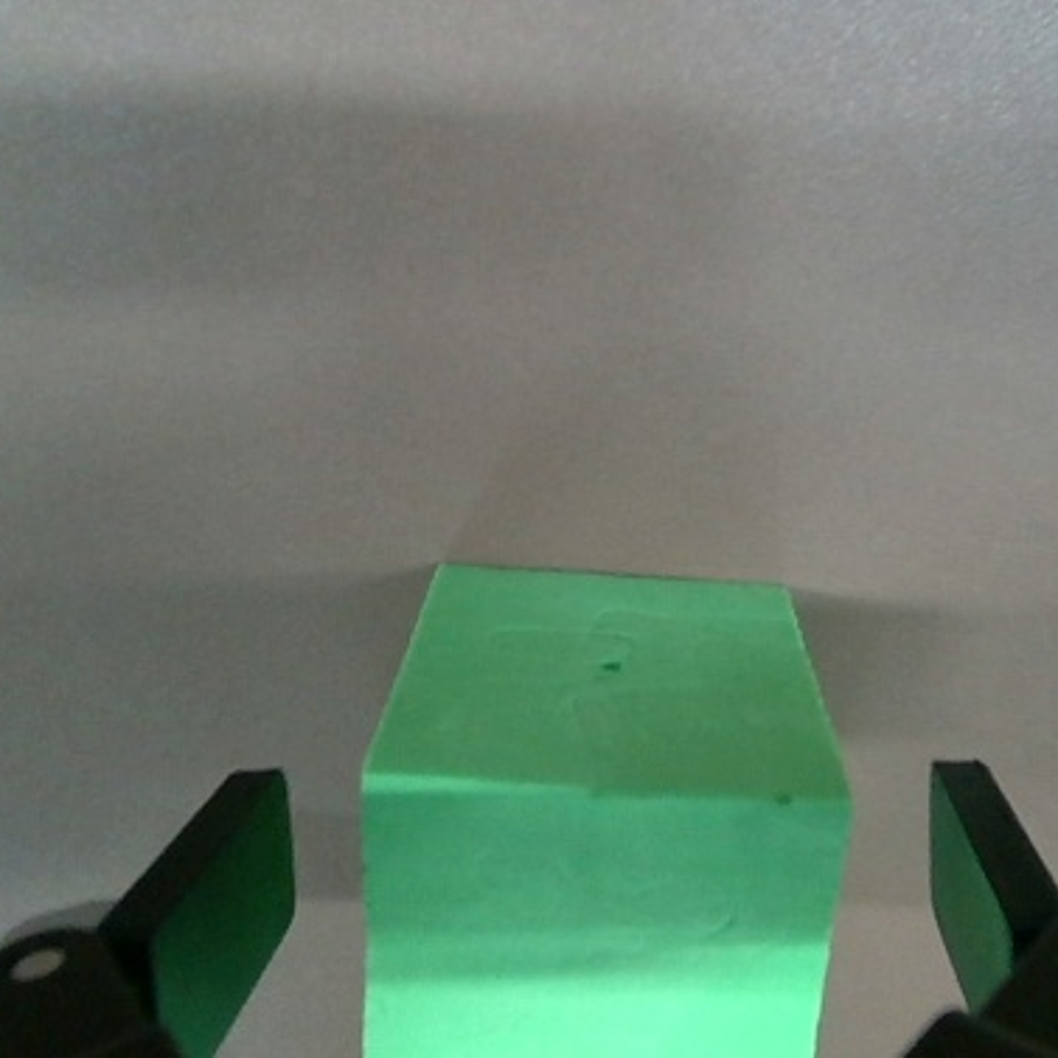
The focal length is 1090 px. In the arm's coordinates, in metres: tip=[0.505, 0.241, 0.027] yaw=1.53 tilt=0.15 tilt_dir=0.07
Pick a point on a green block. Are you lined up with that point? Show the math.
Green block: pixel (610, 804)
Where the gripper would land: (611, 784)
Gap right in the image: about 0.001 m
Gap up in the image: about 0.019 m
Image right, in the arm's axes = (cos(yaw), sin(yaw)) = (cos(1.53), sin(1.53)) = (0.041, 0.999)
Image up, in the arm's axes = (-sin(yaw), cos(yaw)) = (-0.999, 0.041)
Move = gap right * image right + gap up * image up = 0.001 * (0.041, 0.999) + 0.019 * (-0.999, 0.041) = (-0.019, 0.002) m
Target = tip + move = (0.505, 0.241) + (-0.019, 0.002) = (0.486, 0.243) m
Length of the move = sqrt((-0.019)^2 + 0.002^2) = 0.019 m
Lined up (within 0.02 m)? 0.019 < 0.02, so yes
